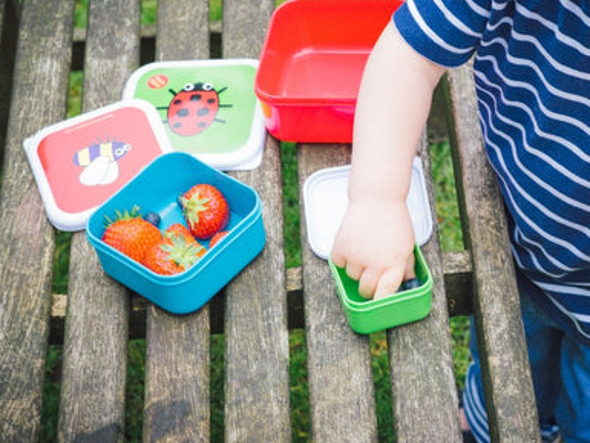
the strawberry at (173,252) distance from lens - 0.878 metres.
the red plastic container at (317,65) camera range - 1.020 metres.
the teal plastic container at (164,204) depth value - 0.922 metres.
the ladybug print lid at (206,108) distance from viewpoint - 0.972 metres.
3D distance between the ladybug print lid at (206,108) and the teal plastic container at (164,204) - 0.096 metres.
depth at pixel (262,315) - 0.863 metres.
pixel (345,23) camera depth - 1.015 metres.
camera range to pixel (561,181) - 0.833 metres.
